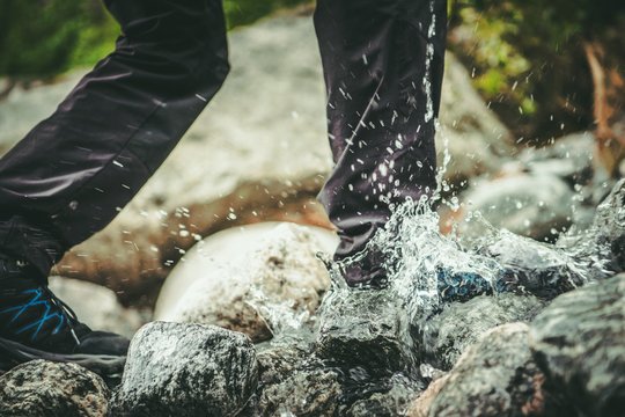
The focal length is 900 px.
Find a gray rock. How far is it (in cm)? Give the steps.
Position in the image: (250, 280)
Opposite edges: (157, 304), (336, 243)
Apparent span = sqrt((336 - 157)^2 + (304 - 243)^2) = 189 px
Physical span ≈ 28.0 cm
Distance = focal length * physical span / apparent span = 900 * 28.0 / 189 = 133.3 cm
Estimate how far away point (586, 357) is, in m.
0.759
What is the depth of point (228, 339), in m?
1.012
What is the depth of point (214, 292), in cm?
131.5
